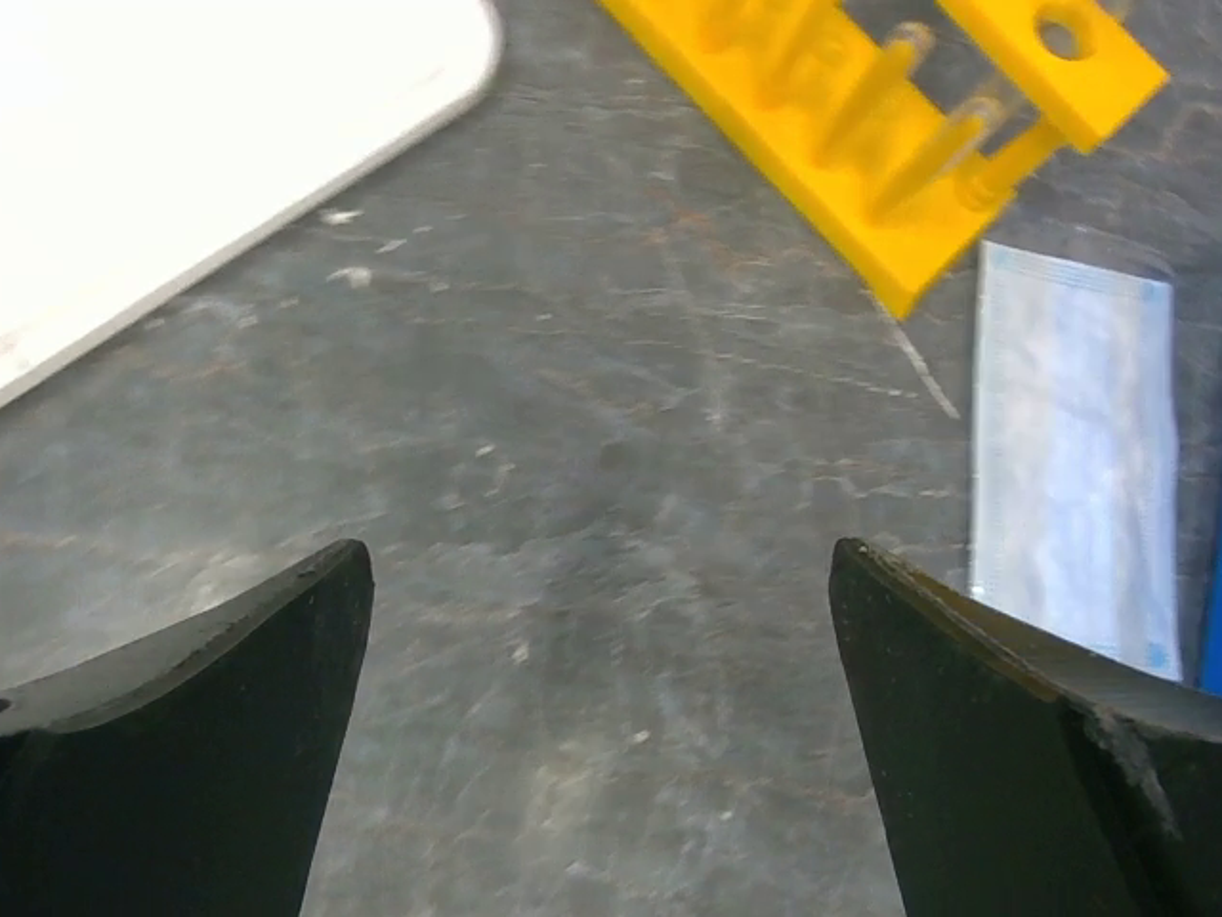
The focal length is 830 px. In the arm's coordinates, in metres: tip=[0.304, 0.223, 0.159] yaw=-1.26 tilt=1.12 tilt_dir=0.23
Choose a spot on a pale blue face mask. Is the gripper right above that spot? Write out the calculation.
Pale blue face mask: pixel (1075, 447)
Spot straight below the gripper: (533, 602)
Offset right in the image: about 0.224 m
Offset up in the image: about 0.066 m
Image right, in the arm's axes = (cos(yaw), sin(yaw)) = (cos(-1.26), sin(-1.26)) = (0.306, -0.952)
Image up, in the arm's axes = (-sin(yaw), cos(yaw)) = (0.952, 0.306)
Move = offset right * image right + offset up * image up = 0.224 * (0.306, -0.952) + 0.066 * (0.952, 0.306) = (0.131, -0.193) m
Goal = tip + move = (0.304, 0.223) + (0.131, -0.193) = (0.435, 0.030) m
Length of the move = sqrt(0.131^2 + (-0.193)^2) = 0.233 m
Lined up (within 0.02 m)? 0.233 >= 0.02, so no
